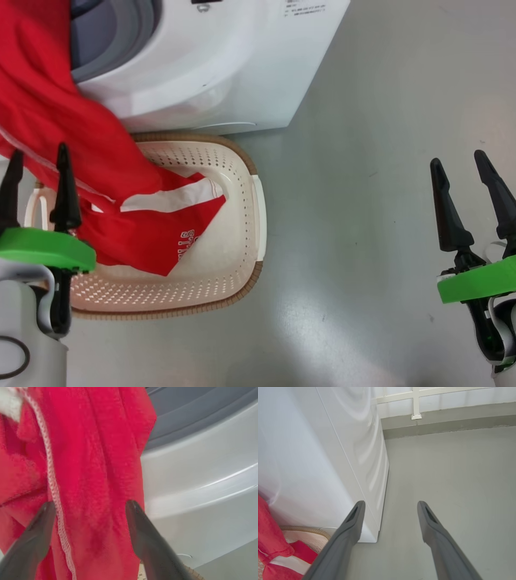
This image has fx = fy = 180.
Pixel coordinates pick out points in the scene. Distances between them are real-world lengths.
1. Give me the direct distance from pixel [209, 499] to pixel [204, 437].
Close to 7.5 cm.
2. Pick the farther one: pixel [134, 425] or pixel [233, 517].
Pixel [233, 517] is deeper.
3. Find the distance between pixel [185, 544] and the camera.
30.0 cm.
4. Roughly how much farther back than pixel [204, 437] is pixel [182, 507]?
Pixel [182, 507] is 5.0 cm farther back.
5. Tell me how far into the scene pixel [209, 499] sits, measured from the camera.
Around 21.3 cm.
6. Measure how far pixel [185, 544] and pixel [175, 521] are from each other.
About 8.9 cm, straight-line.
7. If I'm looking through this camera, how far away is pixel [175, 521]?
It's about 23.4 cm away.
